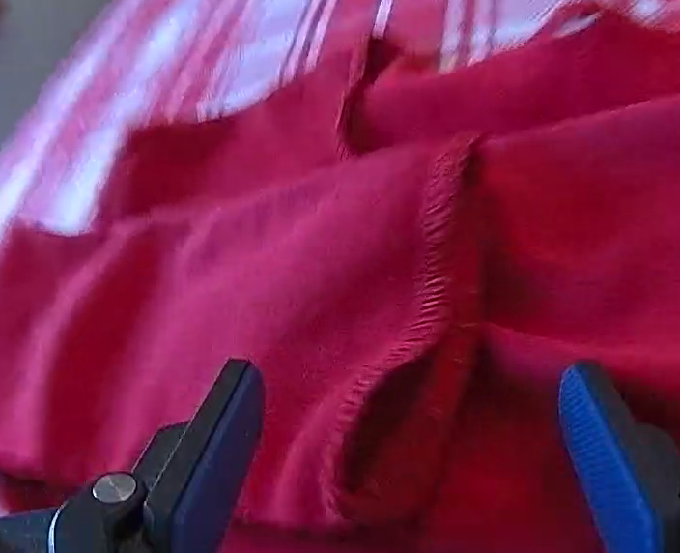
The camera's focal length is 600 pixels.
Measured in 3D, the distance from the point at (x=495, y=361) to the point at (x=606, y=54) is 8.4cm.
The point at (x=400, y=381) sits 11.9cm from the camera.
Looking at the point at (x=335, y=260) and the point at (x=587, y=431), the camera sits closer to the point at (x=587, y=431).
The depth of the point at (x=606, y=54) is 13.3cm.
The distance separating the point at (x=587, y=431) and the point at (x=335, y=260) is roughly 6.8cm.
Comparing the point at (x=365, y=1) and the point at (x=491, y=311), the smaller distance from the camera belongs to the point at (x=491, y=311).
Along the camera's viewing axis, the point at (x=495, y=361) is 11.8cm out.
